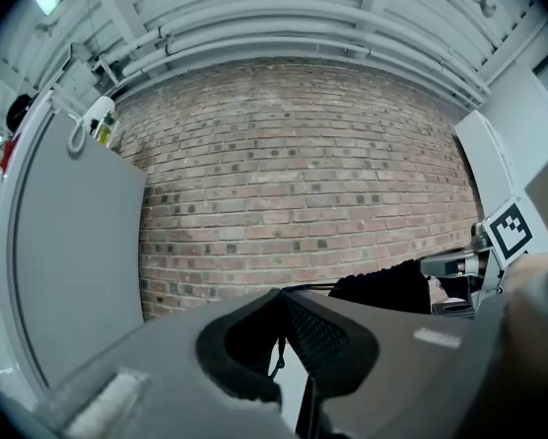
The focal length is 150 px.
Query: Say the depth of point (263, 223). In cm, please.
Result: 58.3
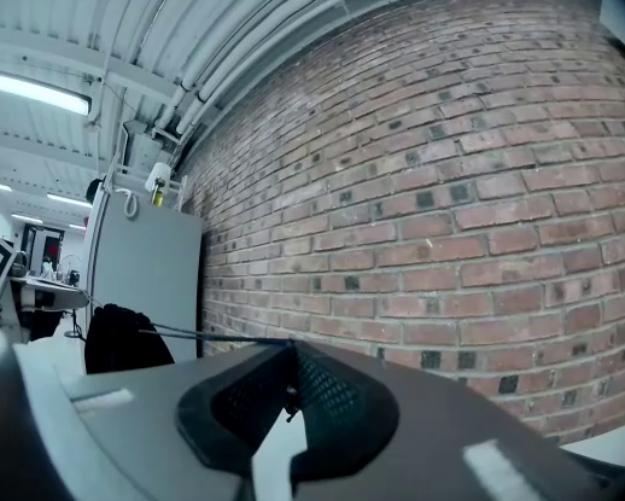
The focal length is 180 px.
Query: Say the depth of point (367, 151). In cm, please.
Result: 47.3
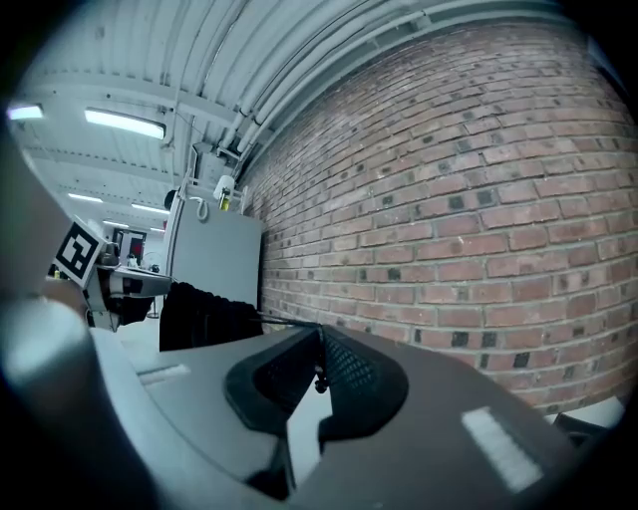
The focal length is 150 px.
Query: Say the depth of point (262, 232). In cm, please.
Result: 108.5
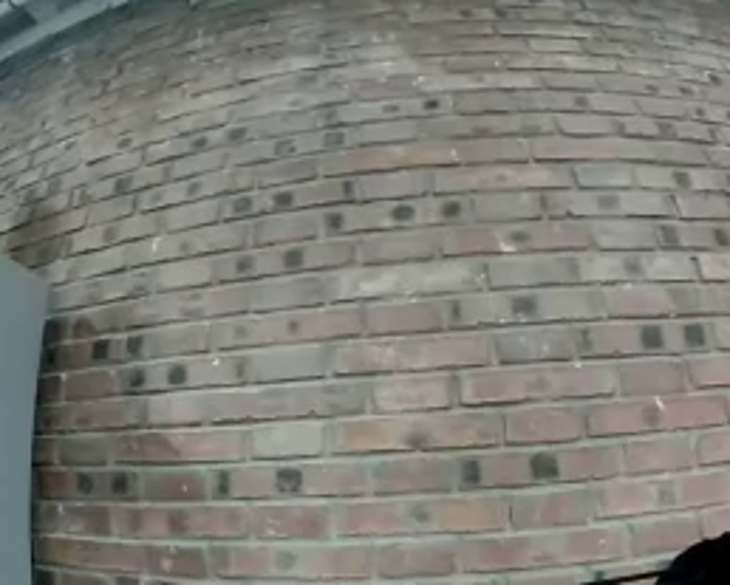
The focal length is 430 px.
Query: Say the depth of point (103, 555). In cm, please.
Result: 52.3
